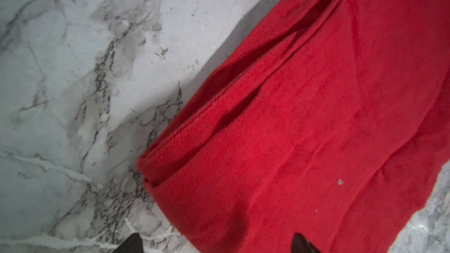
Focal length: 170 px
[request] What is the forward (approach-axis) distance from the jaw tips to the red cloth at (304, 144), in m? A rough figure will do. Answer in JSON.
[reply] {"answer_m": 0.07}
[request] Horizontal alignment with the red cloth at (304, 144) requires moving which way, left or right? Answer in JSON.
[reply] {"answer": "right"}
